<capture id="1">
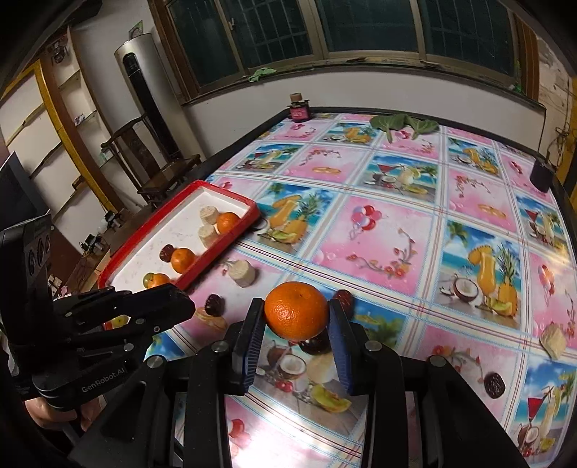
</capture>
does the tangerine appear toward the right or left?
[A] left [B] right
[A] left

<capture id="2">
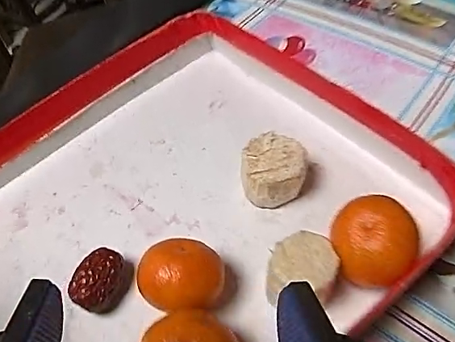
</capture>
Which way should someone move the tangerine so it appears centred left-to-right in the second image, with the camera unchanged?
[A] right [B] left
[B] left

